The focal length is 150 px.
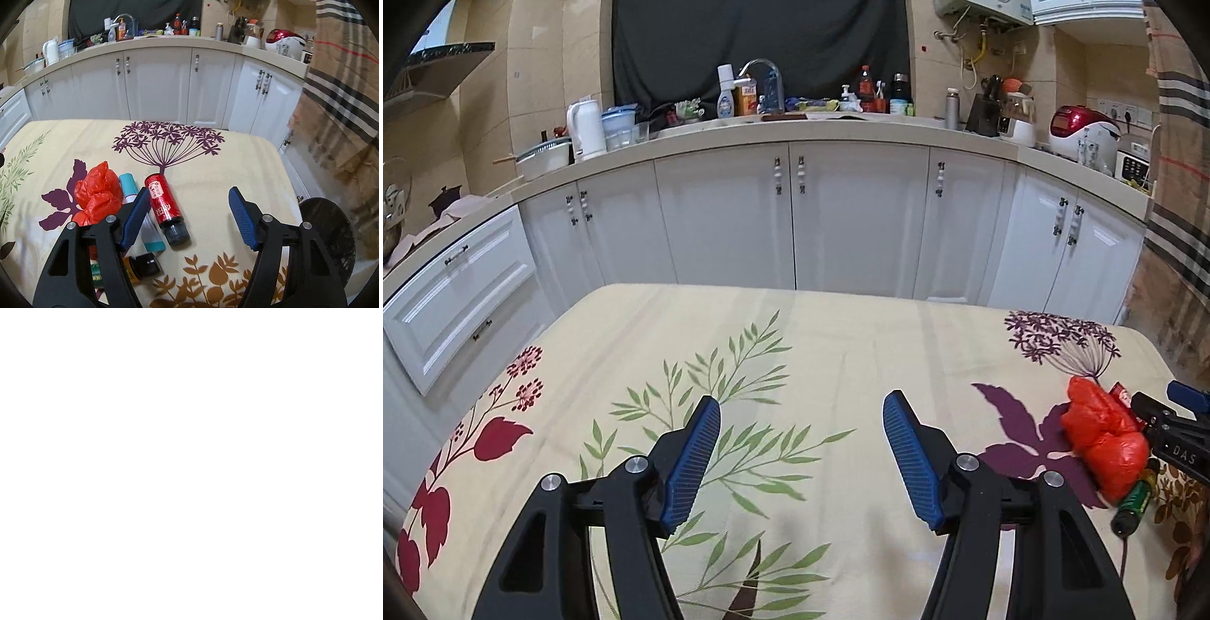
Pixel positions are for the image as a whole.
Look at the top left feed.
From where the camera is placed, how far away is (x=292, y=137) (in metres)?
0.486

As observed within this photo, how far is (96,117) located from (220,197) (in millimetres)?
1166

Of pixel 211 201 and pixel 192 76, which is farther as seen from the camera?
pixel 192 76

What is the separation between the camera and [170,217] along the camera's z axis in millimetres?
113

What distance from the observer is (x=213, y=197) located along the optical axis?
151 millimetres

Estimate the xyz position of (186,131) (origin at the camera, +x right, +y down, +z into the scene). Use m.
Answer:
(-0.006, -0.034, 0.232)

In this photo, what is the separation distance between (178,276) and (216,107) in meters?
1.086

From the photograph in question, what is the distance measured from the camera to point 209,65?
82.0 centimetres

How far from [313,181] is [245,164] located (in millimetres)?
414

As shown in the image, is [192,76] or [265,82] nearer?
[265,82]

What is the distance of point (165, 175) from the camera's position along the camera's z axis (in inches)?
6.64

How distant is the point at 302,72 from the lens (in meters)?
0.344

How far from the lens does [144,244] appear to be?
10.9 cm

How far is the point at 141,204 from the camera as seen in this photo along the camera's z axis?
0.092 meters

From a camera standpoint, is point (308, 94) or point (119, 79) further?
point (119, 79)

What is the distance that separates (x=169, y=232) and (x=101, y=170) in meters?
0.086

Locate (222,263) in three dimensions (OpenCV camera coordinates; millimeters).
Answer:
(28, 98, 99)
